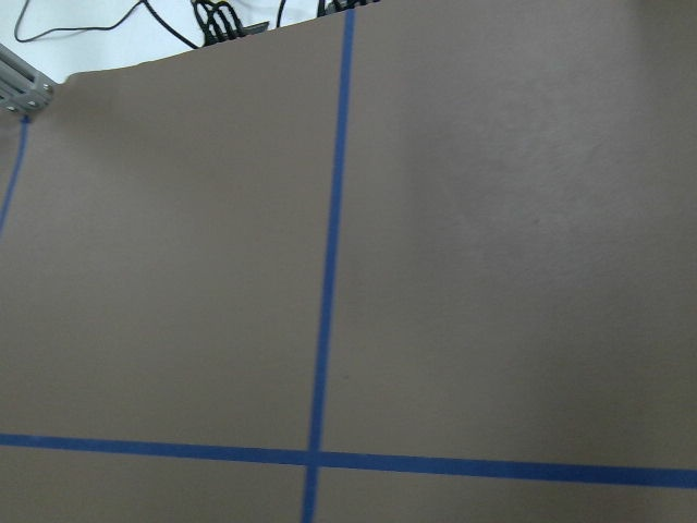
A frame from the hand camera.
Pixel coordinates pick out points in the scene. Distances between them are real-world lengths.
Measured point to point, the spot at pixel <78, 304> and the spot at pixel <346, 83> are thirty-one centimetres apart.
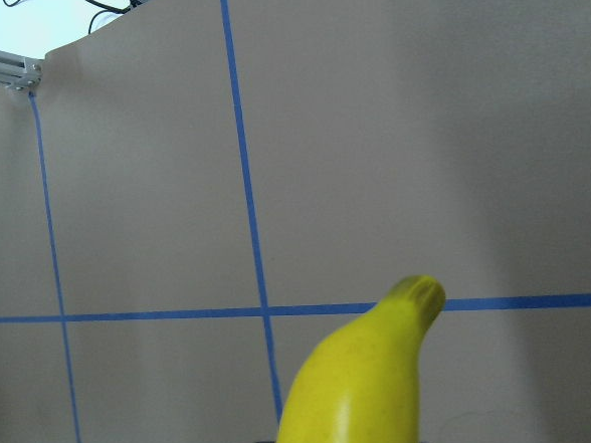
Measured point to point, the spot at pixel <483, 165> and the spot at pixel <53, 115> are sixty-three centimetres apart.
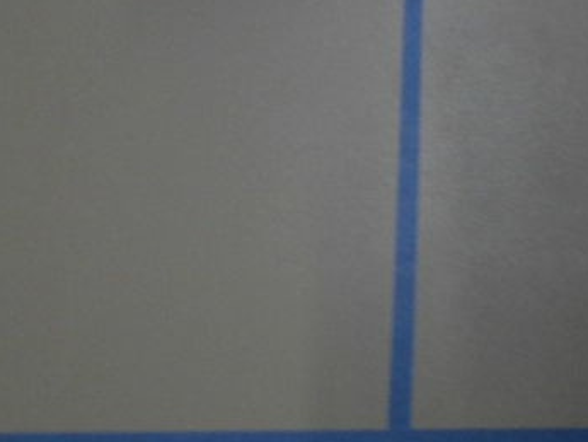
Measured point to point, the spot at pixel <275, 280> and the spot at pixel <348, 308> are three centimetres apart.
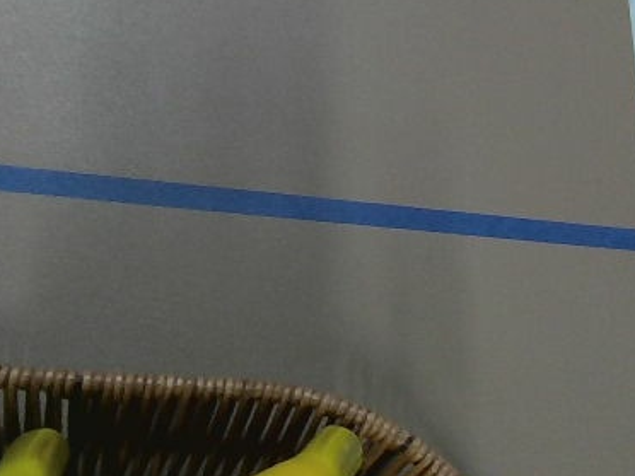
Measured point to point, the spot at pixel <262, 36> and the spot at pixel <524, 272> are fifteen centimetres apart.
